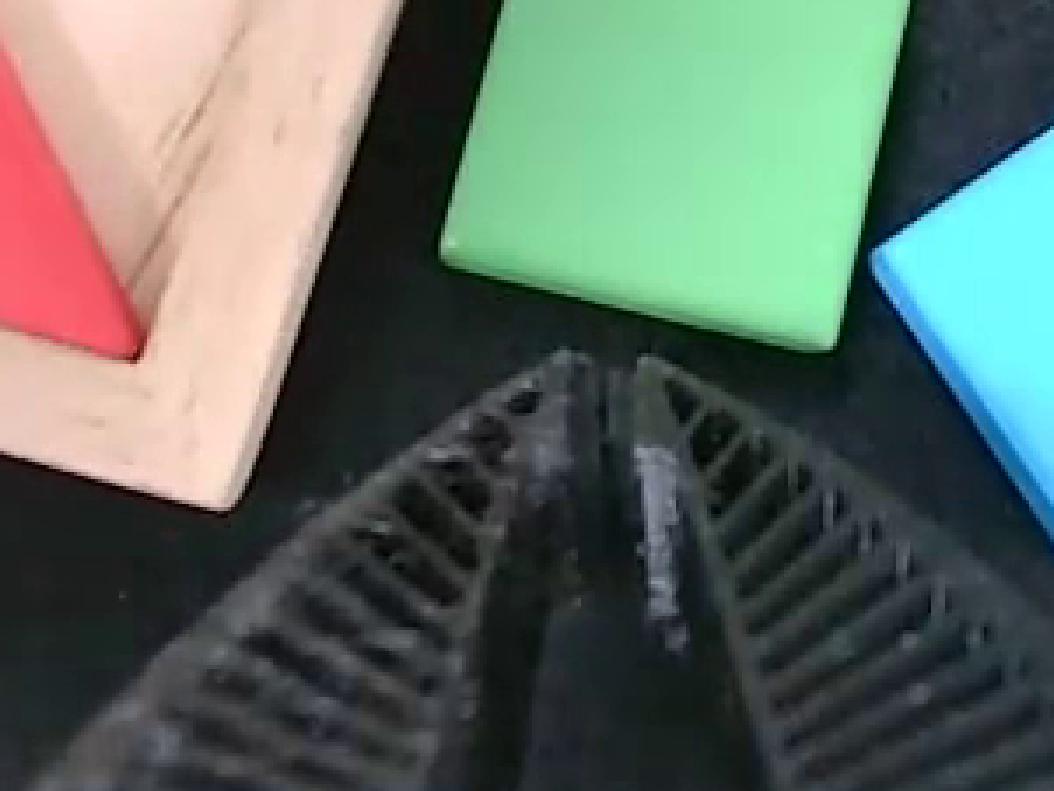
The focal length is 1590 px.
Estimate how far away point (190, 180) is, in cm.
14.1
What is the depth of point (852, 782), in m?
0.089
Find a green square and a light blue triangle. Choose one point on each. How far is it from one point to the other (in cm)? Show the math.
Green square: at (674, 134), depth ≈ 14.4 cm
Light blue triangle: at (1017, 281), depth ≈ 14.9 cm
Difference in the image plane ≈ 3.5 cm
Depth difference = 14.9 - 14.4 = 0.5 cm
Straight-line distance = √(difference in the image plane² + depth difference²) = √(3.5² + 0.5²) = 3.5 cm
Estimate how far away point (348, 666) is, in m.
0.096
